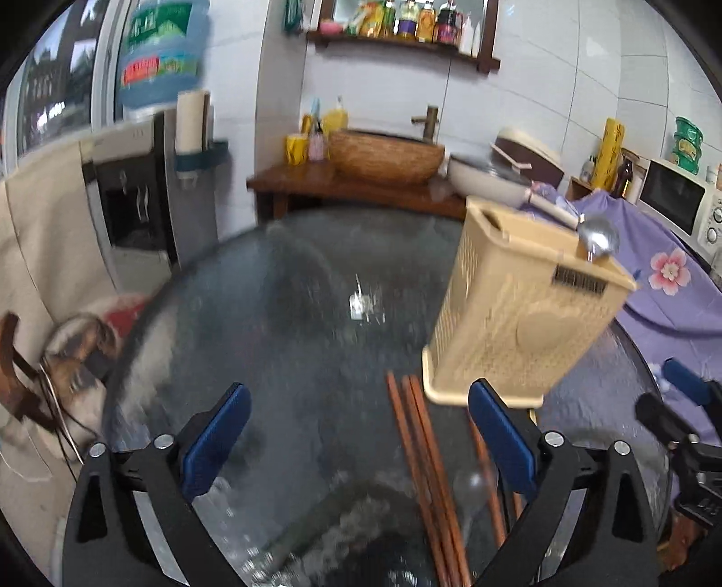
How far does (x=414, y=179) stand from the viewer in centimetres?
75.6

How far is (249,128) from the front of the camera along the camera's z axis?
67.7 centimetres

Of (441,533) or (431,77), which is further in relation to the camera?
(431,77)

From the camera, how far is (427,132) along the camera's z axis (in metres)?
0.903

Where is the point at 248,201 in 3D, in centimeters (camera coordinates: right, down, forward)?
(-37.5, -34.2, 83.2)

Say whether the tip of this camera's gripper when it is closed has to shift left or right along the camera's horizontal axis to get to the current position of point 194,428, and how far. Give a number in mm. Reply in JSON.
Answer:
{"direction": "left", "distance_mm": 52}

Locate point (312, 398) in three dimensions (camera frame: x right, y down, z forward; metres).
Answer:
(-0.041, 0.078, 0.219)

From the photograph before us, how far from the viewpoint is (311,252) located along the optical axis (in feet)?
1.336

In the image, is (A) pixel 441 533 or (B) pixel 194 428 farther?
(A) pixel 441 533

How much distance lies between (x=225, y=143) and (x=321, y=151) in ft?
1.311

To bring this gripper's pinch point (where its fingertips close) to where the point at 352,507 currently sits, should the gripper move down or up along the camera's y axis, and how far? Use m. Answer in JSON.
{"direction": "down", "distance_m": 0.104}

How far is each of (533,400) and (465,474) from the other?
0.357 feet

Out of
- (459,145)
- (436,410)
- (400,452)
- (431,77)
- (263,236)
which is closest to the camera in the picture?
(400,452)

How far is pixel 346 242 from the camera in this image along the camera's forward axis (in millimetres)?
445

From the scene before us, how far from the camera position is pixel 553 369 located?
0.628 ft

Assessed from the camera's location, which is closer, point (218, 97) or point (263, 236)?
point (263, 236)

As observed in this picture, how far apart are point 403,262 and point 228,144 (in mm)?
671

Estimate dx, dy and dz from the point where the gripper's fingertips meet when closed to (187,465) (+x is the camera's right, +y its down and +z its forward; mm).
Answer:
(-47, 10, -75)

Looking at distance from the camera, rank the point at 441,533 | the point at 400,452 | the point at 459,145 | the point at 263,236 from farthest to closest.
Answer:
the point at 459,145 > the point at 263,236 > the point at 400,452 > the point at 441,533

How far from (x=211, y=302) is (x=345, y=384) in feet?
0.616

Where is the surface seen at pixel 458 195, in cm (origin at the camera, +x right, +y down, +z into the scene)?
(30.9, -34.4, 79.3)

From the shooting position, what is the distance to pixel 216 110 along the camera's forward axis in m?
0.634

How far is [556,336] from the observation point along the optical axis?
0.544ft

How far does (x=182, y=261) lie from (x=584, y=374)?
997 millimetres

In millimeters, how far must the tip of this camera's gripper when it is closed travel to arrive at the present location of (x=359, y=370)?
121

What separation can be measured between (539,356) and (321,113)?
1183mm

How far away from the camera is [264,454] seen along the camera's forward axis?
17.4cm
